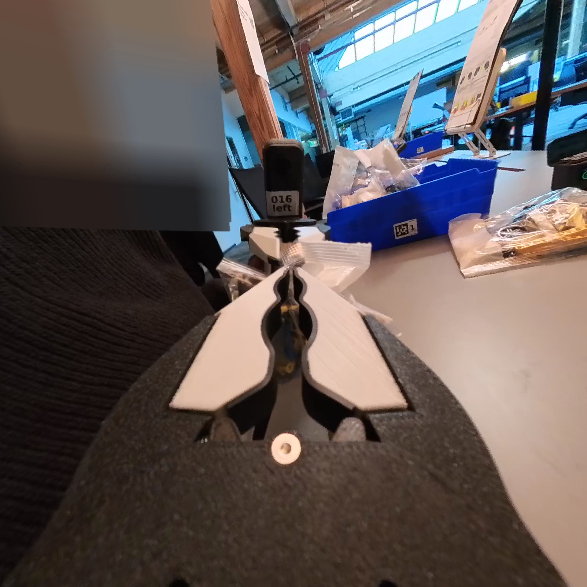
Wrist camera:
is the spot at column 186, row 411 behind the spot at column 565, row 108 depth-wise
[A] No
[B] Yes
[A] No
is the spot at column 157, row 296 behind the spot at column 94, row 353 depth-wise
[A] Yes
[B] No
[A] Yes
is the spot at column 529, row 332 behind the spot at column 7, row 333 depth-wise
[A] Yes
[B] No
[A] Yes
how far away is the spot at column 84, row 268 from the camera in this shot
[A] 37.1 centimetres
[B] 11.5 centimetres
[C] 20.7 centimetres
[C] 20.7 centimetres
